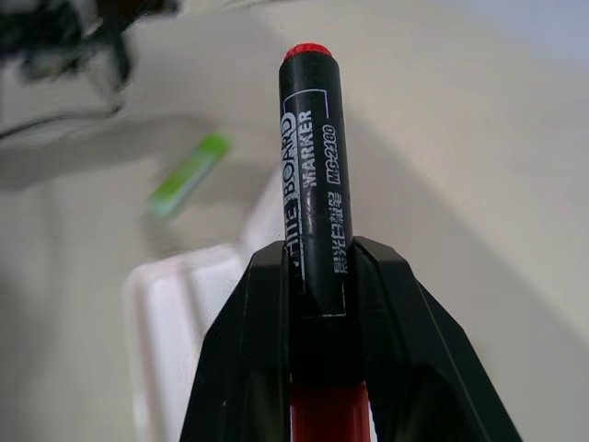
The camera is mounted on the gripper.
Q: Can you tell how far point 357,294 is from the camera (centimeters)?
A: Approx. 8.3 cm.
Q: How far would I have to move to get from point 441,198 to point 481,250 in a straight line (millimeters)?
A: Approx. 62 mm.
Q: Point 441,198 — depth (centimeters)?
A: Approx. 33.9 cm.
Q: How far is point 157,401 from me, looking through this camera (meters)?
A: Approx. 0.211 m.
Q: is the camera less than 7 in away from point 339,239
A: Yes.
